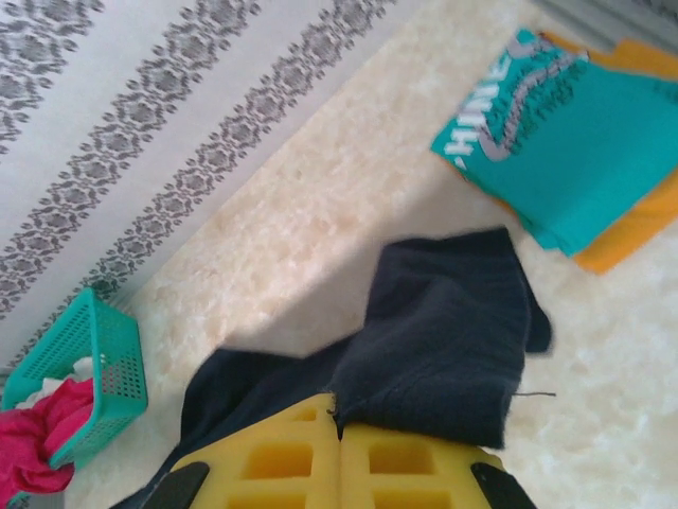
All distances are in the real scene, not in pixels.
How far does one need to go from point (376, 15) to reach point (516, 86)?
27.7 centimetres

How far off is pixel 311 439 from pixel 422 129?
20.22 inches

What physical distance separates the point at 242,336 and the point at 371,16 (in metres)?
0.50

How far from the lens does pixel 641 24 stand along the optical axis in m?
0.42

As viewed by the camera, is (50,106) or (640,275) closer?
(640,275)

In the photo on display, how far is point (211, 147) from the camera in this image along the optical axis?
656mm

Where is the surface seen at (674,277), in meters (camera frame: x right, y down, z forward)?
(0.273, 0.015, 0.335)

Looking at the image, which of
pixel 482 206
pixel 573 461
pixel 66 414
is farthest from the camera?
pixel 66 414

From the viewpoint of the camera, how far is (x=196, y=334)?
0.69m

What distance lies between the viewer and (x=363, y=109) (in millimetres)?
605

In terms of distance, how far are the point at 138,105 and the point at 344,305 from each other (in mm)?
393

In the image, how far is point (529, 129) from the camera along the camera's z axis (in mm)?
390

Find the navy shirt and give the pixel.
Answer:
(445,339)

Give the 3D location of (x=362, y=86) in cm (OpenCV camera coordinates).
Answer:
(3.5, -25.8, 62.0)

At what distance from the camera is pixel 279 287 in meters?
0.60

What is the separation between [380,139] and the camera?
56.9 cm

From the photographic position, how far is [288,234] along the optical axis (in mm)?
625

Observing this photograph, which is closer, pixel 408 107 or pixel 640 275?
pixel 640 275
